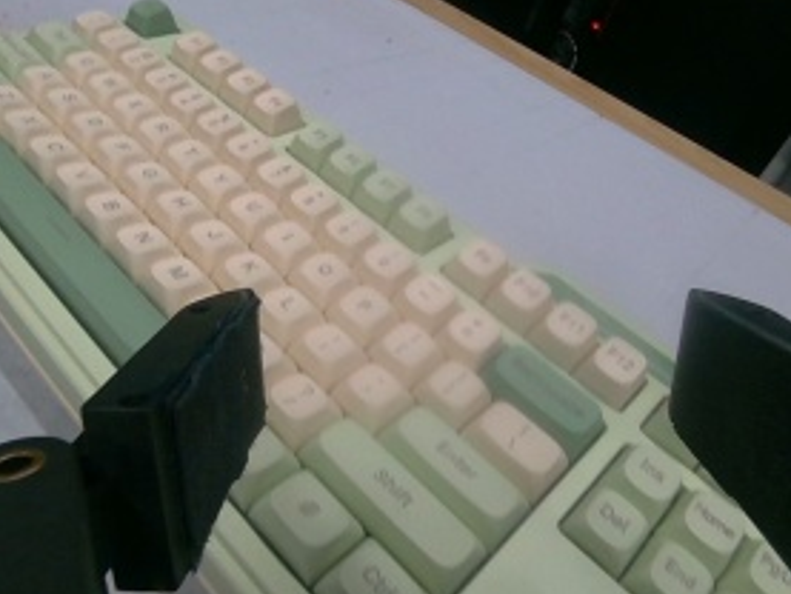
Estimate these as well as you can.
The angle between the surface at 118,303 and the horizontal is 0 deg.
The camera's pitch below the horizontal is 42 deg.
